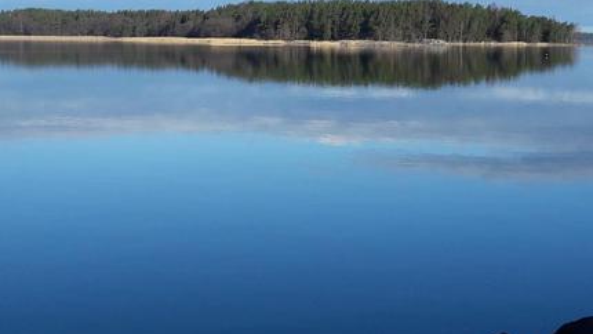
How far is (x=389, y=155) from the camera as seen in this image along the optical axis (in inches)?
694

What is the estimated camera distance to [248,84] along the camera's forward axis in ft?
121

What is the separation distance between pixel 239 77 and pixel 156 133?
2114 cm

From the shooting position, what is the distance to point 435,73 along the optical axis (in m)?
47.0

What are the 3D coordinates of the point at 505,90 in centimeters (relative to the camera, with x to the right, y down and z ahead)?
(757, -279, 3547)

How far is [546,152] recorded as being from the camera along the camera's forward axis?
18.1 metres

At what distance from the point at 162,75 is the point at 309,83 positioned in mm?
8549

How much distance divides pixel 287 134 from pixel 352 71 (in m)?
29.2

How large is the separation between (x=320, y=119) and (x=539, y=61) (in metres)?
49.0

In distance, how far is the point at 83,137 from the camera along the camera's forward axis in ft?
64.7

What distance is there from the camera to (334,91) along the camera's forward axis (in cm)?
3371

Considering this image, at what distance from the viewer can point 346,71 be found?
49251mm

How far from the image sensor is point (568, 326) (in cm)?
732

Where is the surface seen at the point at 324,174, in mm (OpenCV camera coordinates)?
(442, 111, 15451)

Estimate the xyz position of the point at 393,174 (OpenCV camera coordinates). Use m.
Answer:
(1.53, 0.11, 15.49)

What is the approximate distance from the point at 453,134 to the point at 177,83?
742 inches

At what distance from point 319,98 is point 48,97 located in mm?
8498

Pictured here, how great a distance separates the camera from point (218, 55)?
72843mm
